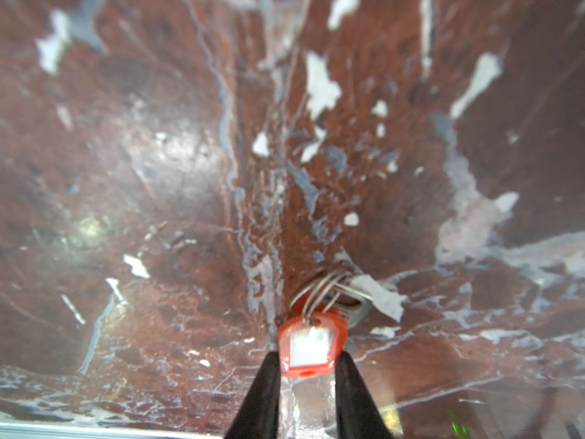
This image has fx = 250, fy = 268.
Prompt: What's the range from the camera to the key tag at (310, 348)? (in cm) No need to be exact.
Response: 9 cm

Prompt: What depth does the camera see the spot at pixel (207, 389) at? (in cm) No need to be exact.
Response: 12 cm

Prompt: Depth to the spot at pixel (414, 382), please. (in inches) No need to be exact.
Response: 4 in

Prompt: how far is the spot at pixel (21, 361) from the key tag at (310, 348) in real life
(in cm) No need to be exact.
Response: 13 cm

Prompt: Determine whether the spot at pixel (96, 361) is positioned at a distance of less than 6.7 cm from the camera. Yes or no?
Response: No

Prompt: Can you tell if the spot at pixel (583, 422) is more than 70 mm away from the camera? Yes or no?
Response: Yes

